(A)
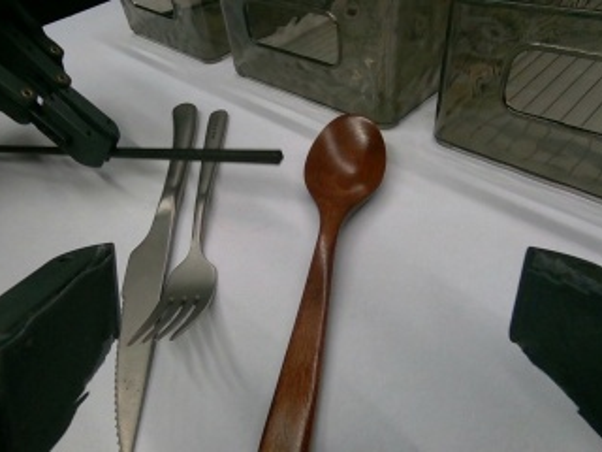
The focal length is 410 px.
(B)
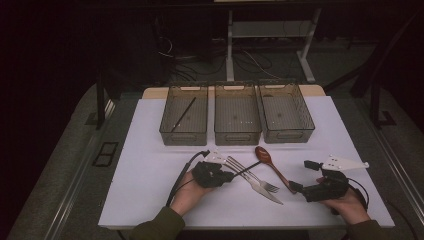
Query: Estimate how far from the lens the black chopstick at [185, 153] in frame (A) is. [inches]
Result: 8.5 in
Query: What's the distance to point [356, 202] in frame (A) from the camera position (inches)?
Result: 7.7 in
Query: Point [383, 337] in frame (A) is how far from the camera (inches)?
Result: 6.1 in
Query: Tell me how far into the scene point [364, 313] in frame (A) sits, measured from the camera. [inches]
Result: 6.4 in
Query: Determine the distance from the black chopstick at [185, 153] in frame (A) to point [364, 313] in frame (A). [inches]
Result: 4.9 in
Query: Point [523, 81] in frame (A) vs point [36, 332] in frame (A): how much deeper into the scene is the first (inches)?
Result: 8.0 in
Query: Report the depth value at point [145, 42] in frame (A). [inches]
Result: 15.8 in
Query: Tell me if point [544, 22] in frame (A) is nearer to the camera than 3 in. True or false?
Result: false
